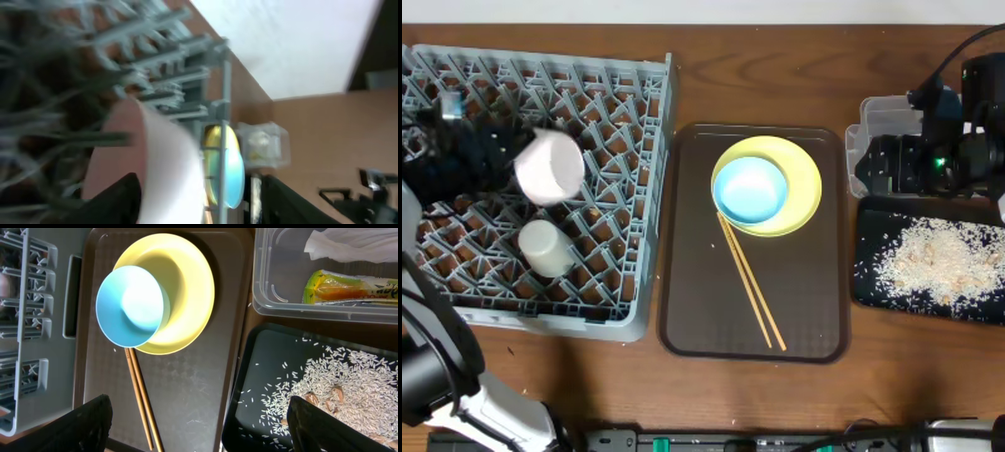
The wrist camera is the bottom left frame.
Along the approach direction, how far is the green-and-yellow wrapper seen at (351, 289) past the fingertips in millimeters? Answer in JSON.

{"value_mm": 162}

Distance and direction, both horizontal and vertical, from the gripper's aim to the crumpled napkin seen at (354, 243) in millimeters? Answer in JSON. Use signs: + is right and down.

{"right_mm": 178, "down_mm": -76}

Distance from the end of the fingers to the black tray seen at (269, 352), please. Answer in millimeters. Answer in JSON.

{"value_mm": 216}

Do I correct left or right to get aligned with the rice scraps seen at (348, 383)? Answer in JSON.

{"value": "right"}

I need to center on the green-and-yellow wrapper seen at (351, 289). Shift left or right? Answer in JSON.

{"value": "right"}

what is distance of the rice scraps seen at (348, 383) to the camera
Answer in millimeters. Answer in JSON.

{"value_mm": 255}

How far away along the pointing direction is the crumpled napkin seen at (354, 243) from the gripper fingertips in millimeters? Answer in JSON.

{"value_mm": 182}

